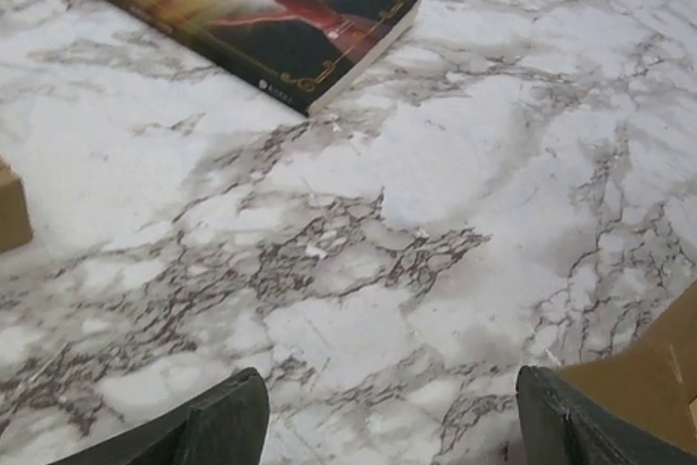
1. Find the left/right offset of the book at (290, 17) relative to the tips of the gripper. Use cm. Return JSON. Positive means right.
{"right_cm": -6}
